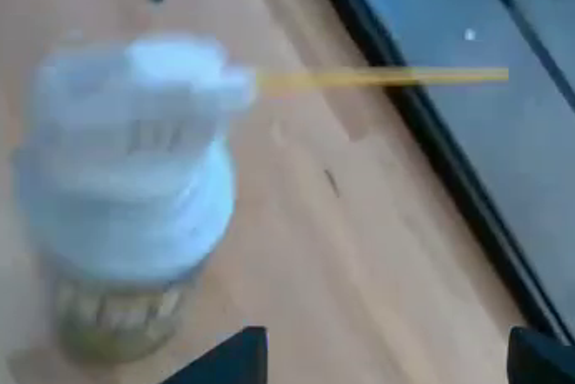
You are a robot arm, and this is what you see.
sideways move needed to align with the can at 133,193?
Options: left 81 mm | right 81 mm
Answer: left 81 mm
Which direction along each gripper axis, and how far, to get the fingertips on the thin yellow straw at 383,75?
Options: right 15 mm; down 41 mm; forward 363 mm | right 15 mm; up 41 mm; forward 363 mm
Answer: right 15 mm; up 41 mm; forward 363 mm
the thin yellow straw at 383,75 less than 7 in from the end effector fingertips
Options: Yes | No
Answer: No
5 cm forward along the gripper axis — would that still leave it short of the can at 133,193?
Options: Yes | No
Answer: Yes
